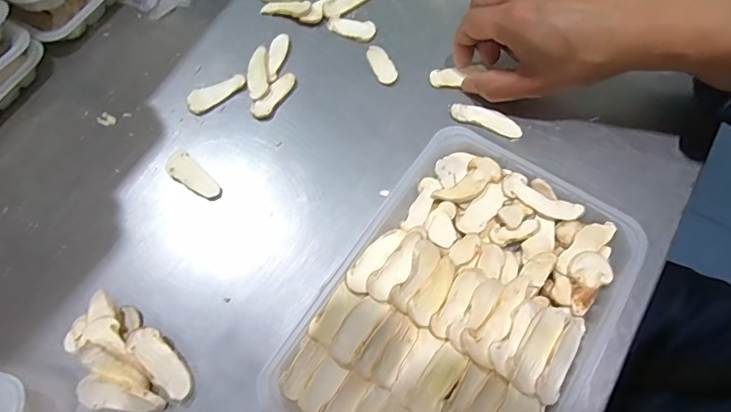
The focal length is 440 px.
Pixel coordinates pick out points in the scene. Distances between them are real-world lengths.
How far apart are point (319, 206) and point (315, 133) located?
0.07 metres

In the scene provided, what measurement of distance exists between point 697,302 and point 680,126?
16.3 centimetres

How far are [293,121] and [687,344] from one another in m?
0.37

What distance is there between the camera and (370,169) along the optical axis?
1.123 ft

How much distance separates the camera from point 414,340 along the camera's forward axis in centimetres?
27.1

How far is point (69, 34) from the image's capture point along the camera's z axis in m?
0.41

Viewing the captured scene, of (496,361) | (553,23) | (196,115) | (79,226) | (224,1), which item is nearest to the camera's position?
(496,361)

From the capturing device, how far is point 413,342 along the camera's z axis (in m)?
0.27

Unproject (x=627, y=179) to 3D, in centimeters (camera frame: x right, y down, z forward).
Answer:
(19.9, -2.0, 33.3)

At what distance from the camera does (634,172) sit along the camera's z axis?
13.19 inches

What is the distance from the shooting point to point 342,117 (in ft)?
1.20

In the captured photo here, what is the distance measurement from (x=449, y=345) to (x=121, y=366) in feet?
0.68

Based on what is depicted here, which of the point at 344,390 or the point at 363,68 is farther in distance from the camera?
the point at 363,68

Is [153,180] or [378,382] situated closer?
[378,382]

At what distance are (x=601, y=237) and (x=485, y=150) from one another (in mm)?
98

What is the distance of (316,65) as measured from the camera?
0.39 m

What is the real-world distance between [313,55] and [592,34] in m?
0.22

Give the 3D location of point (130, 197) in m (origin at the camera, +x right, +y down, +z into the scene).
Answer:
(-0.186, -0.007, 0.345)

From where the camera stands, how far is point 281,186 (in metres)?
0.34

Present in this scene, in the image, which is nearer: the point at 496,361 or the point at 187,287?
the point at 496,361

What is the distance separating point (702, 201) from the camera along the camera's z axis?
3.560 ft

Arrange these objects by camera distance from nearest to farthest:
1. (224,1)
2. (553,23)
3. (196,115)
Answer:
1. (553,23)
2. (196,115)
3. (224,1)

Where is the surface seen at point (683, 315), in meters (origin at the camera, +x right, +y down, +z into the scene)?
(0.284, 0.097, 0.390)
